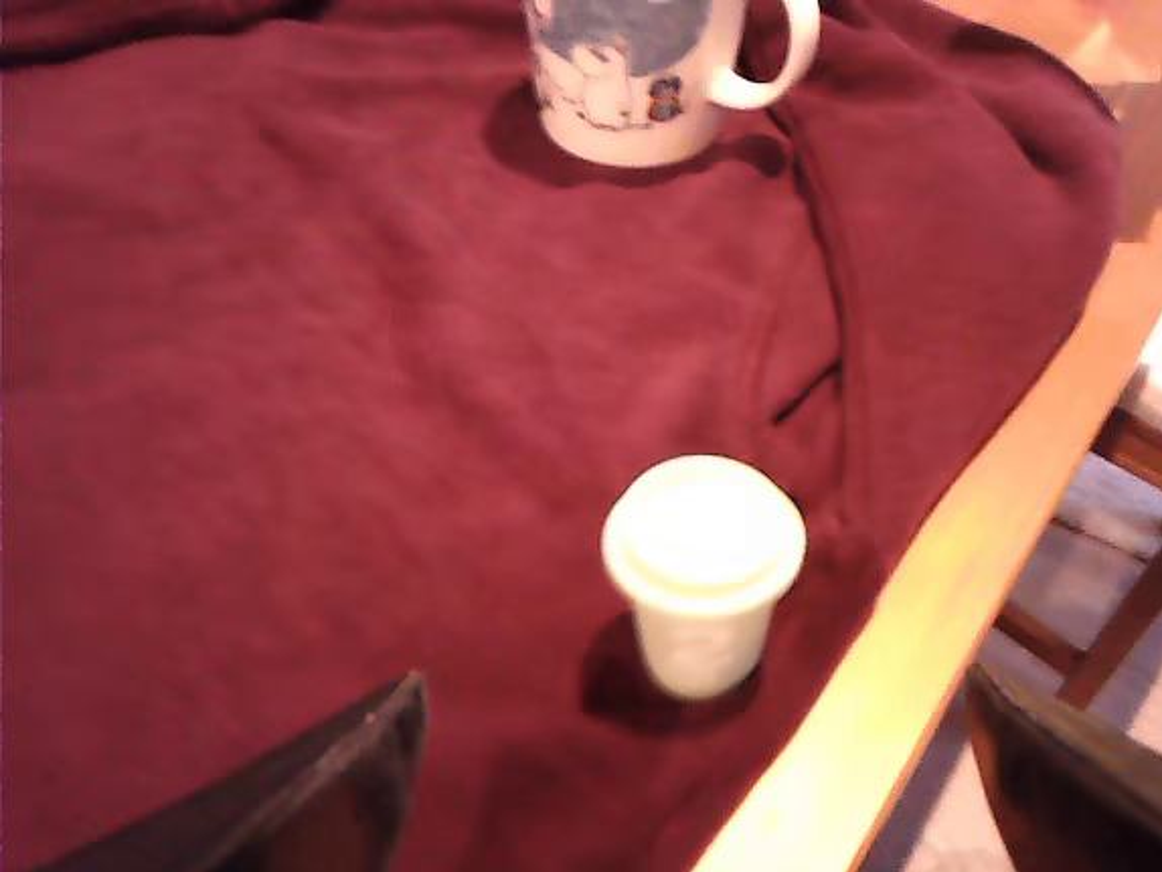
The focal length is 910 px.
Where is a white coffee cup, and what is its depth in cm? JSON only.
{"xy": [644, 77], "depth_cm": 30.7}
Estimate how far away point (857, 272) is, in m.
0.261
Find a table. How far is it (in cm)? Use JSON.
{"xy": [304, 385], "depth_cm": 24.8}
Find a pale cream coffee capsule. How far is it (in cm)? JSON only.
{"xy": [703, 573], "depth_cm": 15.9}
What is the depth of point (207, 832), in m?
0.085
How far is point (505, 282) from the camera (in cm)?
28.0
